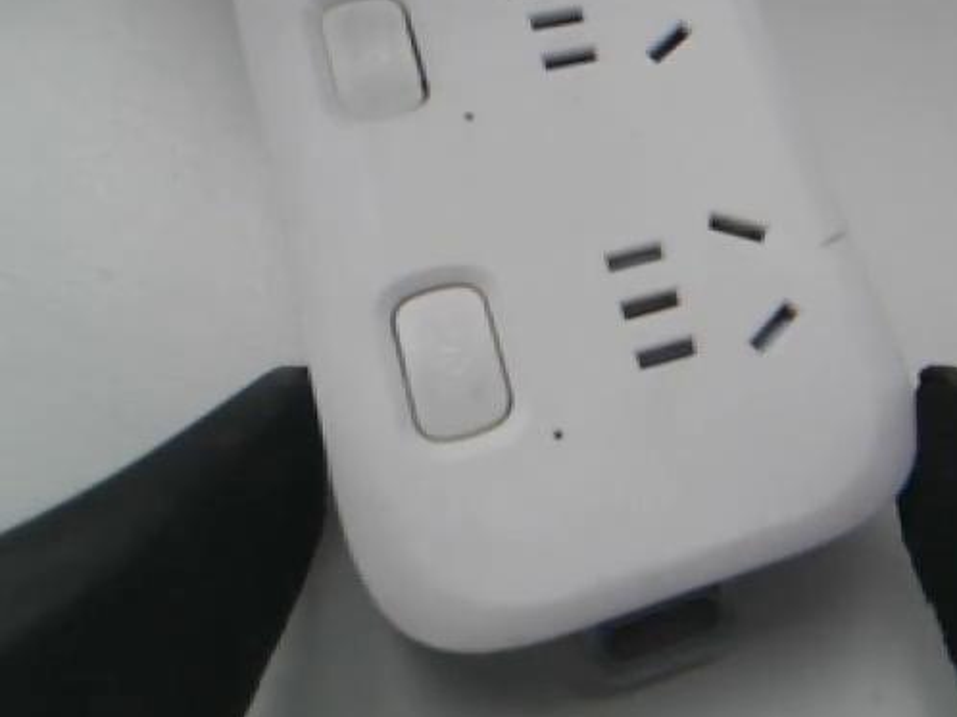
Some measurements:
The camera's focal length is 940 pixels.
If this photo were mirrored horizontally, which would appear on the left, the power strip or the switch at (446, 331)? the power strip
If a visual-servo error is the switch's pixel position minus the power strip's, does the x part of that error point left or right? left
